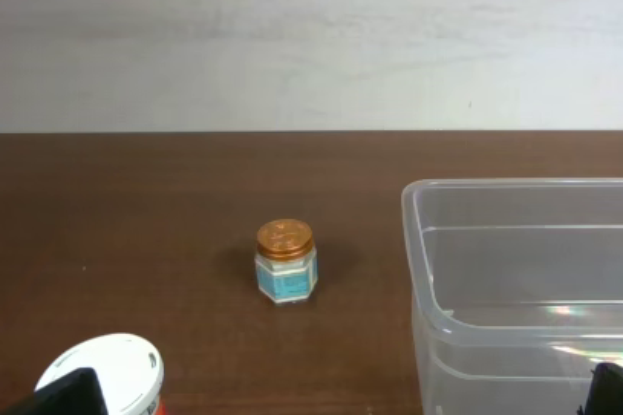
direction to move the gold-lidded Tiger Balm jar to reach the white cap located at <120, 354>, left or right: left
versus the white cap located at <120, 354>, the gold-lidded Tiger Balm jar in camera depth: farther
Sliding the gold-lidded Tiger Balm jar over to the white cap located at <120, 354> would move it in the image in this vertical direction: down.
